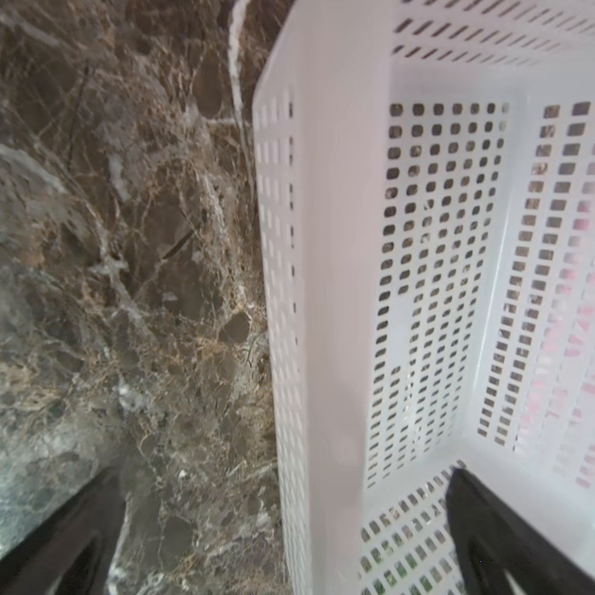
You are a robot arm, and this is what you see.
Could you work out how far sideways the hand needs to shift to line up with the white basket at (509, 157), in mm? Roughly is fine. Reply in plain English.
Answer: Maybe 157 millimeters to the right.
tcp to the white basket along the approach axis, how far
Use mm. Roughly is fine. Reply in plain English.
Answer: About 176 millimeters, forward only.
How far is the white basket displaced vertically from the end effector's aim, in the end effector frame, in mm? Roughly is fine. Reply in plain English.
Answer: About 66 millimeters up.
